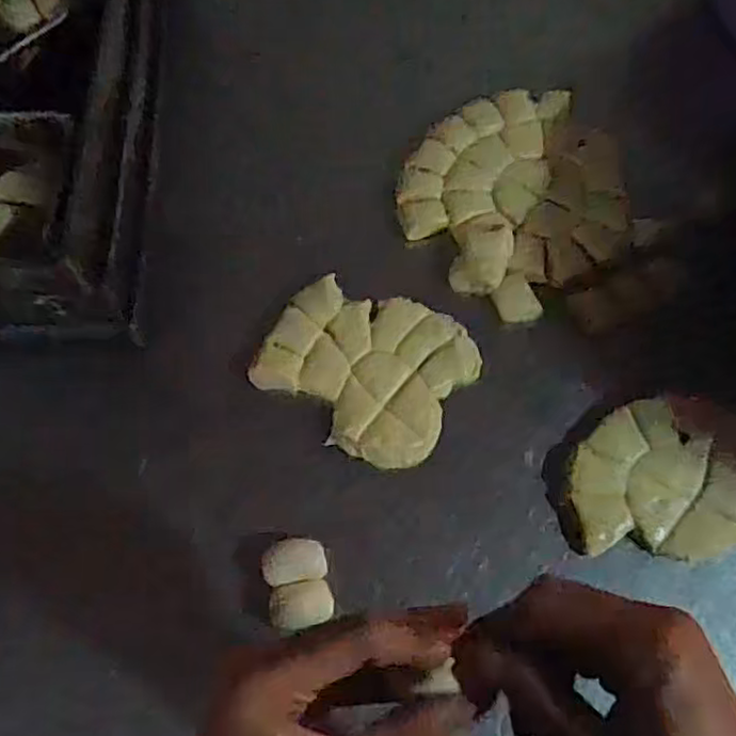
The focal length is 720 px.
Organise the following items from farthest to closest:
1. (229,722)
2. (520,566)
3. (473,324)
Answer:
1. (473,324)
2. (520,566)
3. (229,722)

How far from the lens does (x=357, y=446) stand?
0.532 metres

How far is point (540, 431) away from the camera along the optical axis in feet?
1.816

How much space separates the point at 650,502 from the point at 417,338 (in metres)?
0.209

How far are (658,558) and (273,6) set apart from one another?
546 millimetres

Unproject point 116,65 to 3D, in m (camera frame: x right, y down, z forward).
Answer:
(-0.169, -0.203, 0.484)

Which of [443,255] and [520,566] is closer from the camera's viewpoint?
[520,566]

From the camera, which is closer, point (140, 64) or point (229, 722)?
point (229, 722)

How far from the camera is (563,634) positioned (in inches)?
11.06

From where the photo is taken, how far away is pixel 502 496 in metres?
0.537

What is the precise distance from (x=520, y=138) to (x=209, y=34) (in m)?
0.280

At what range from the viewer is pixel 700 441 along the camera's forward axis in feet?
1.773

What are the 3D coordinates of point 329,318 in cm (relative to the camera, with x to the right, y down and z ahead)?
(-3.0, -3.9, 56.1)

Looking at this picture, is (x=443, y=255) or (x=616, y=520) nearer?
(x=616, y=520)

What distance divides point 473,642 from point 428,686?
26mm

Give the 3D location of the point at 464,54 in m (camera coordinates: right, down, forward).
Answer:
(0.089, -0.289, 0.664)

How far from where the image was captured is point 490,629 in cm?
29.3

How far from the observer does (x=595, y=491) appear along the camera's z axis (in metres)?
0.528

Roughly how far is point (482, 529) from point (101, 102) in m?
0.392

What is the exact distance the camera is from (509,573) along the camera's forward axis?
0.517 m

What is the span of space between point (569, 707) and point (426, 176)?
44.8cm

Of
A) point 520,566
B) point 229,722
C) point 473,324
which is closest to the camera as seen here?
point 229,722

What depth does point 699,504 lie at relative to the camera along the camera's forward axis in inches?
20.88
